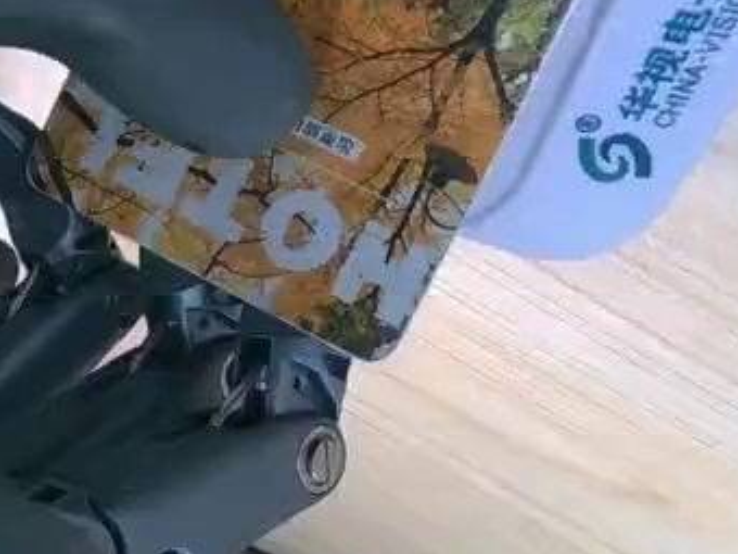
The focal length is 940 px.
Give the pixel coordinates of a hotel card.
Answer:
(361, 29)

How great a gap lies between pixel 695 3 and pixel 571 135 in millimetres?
24

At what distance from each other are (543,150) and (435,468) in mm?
159

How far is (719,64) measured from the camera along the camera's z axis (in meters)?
0.11

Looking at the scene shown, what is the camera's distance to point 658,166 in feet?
0.41

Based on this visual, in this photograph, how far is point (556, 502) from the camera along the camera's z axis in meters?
0.26

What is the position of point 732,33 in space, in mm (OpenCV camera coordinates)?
(40, -27, 109)

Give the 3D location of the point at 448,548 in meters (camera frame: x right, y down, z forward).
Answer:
(0.024, 0.087, 0.310)

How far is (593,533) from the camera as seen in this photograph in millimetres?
260

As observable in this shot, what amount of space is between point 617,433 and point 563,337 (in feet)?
0.11

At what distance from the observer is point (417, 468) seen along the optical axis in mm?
277

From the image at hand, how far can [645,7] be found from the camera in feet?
0.36

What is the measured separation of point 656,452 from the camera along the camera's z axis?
0.719ft

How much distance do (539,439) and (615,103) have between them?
13.2 cm

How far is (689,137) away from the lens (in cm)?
12.0
